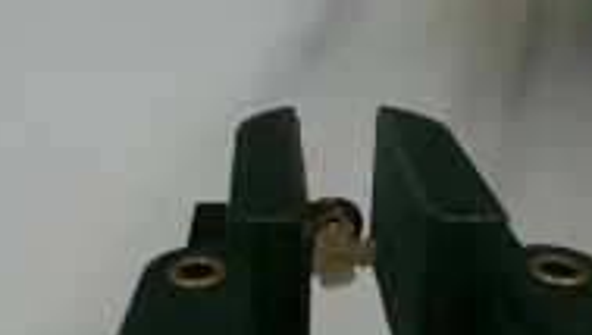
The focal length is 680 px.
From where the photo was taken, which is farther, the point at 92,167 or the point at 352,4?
the point at 352,4

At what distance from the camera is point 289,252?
0.081m

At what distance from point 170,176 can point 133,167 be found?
15 mm

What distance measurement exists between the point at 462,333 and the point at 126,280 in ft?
0.503

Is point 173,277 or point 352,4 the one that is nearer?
point 173,277

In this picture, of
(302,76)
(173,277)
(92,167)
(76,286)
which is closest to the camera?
(173,277)

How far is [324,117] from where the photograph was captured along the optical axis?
25.3cm

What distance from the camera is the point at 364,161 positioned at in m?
0.240

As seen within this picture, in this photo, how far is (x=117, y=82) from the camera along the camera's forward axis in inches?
10.52

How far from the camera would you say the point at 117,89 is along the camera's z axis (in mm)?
265

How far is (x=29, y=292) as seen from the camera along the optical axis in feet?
0.688

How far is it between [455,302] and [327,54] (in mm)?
207

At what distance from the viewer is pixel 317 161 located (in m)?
0.241

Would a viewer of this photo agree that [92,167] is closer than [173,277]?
No

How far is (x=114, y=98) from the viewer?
0.262 metres

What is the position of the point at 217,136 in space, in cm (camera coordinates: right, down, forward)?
(-2.9, -1.1, 24.9)

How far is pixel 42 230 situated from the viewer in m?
0.224

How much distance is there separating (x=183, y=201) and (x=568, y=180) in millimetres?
131

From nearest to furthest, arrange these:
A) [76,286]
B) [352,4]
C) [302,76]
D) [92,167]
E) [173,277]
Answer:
[173,277], [76,286], [92,167], [302,76], [352,4]

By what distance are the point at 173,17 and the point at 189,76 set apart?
0.037m

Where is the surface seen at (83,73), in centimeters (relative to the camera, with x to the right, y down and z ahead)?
(-8.5, -3.7, 27.1)

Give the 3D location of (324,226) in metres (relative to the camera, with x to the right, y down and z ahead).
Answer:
(0.004, 0.009, 0.098)

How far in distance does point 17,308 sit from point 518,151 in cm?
17.4
